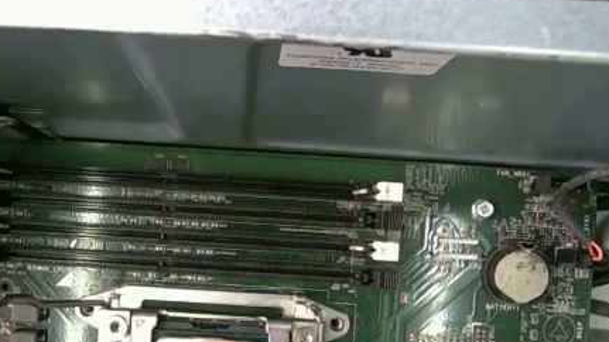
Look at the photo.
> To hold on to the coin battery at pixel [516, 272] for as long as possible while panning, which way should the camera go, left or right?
right
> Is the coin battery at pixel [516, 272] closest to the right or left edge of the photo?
right
